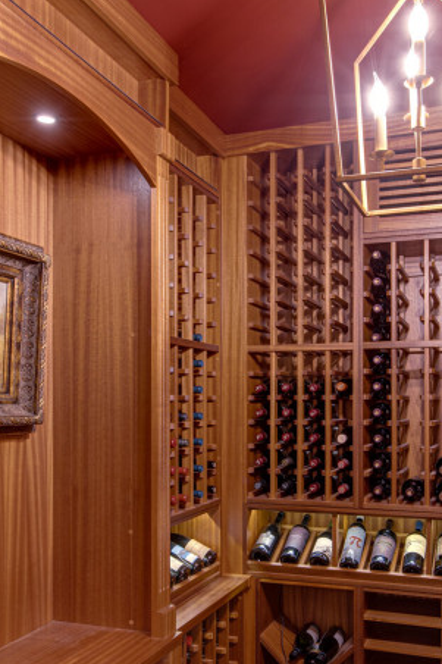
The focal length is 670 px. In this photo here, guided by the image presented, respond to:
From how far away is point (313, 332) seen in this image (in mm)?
3075

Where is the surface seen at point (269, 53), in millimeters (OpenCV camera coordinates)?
(166, -896, 2316)

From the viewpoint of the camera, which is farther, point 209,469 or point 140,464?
point 209,469

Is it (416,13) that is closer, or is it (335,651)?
(416,13)

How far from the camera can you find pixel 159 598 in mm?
2099

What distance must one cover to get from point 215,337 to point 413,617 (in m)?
1.42

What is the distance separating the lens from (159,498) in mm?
2125

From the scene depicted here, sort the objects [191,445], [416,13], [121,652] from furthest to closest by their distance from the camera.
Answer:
[191,445] > [121,652] > [416,13]

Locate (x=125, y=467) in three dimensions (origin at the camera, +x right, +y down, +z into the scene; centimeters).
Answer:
(-30, 45, 216)

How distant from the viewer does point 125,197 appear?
226cm

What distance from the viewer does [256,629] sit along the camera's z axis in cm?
276

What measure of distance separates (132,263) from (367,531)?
158cm

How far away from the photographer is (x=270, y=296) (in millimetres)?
2956

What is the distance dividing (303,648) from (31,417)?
1.59m

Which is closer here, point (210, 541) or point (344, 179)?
point (344, 179)

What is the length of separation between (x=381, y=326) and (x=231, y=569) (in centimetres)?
123

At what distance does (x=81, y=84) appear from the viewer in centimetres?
193

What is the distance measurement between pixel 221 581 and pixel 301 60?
2.01m

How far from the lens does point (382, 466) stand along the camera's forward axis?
270 centimetres

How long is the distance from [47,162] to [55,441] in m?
0.92

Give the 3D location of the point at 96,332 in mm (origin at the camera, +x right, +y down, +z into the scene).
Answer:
(-404, 14, 2263)

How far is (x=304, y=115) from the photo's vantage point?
2833mm

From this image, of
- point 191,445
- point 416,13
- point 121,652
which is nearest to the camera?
point 416,13
